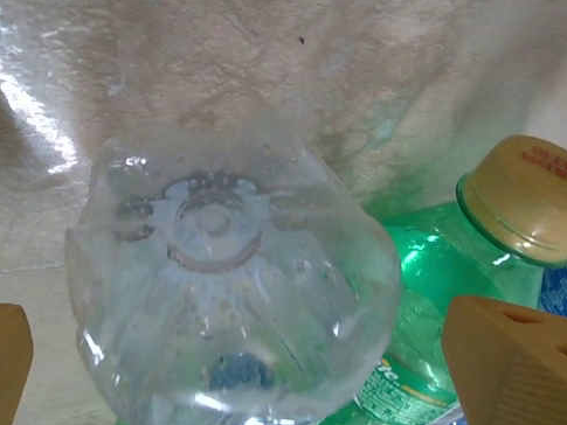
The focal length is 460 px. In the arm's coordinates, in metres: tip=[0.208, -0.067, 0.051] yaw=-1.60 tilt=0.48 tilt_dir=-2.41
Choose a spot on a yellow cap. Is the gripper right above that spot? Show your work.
Yellow cap: pixel (531, 197)
Going straight down, the gripper lands at: (181, 182)
Offset right in the image ≈ 0.076 m
Offset up in the image ≈ 0.006 m, ignoring height (the point only appears below the landing spot because of the viewpoint)
Image right, in the arm's axes = (cos(yaw), sin(yaw)) = (cos(-1.60), sin(-1.60)) = (-0.029, -1.000)
Image up, in the arm's axes = (-sin(yaw), cos(yaw)) = (1.000, -0.029)
Move = offset right * image right + offset up * image up = 0.076 * (-0.029, -1.000) + 0.006 * (1.000, -0.029) = (0.004, -0.076) m
Target = tip + move = (0.208, -0.067) + (0.004, -0.076) = (0.212, -0.143) m
Distance to move = sqrt(0.004^2 + (-0.076)^2) = 0.076 m
Lined up (within 0.02 m)? 0.076 >= 0.02, so no
